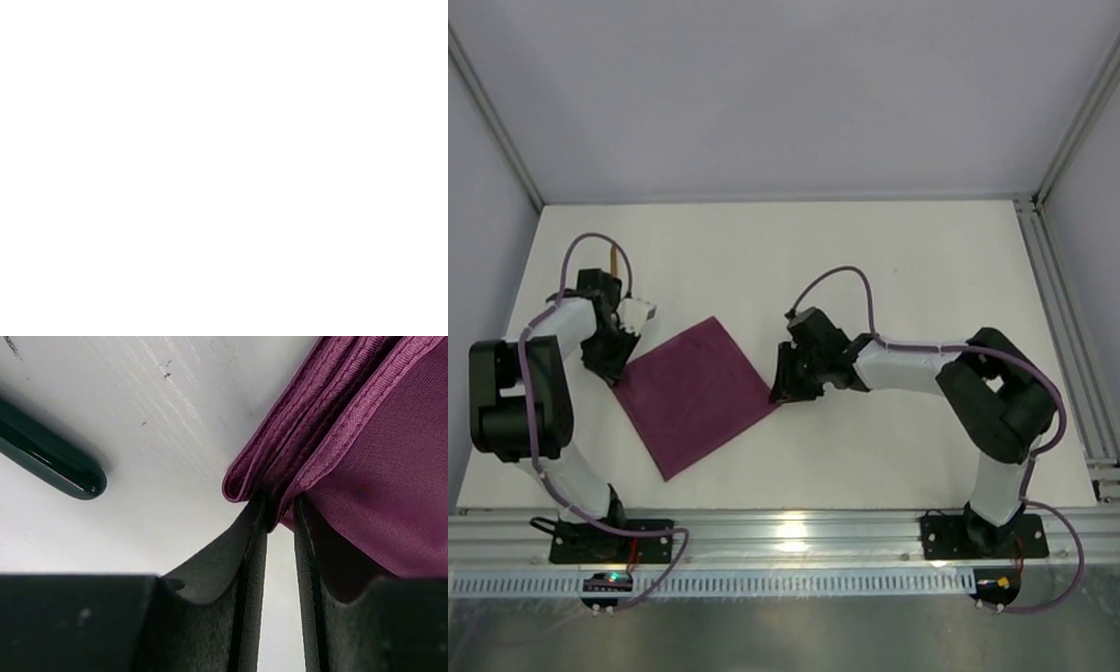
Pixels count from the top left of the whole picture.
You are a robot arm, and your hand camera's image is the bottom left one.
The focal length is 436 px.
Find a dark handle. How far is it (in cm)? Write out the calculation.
Pixel: (19, 437)
Edge pixels: (1, 451), (26, 414)
Size in pixels = sqrt((26 - 1)^2 + (451 - 414)^2) = 45 px
Physical size: about 1.4 cm
Depth = focal length * physical size / size in pixels = 436 * 1.4 / 45 = 13.6 cm
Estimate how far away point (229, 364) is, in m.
0.12
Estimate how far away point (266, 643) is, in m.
0.23
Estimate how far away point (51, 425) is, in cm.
13.8
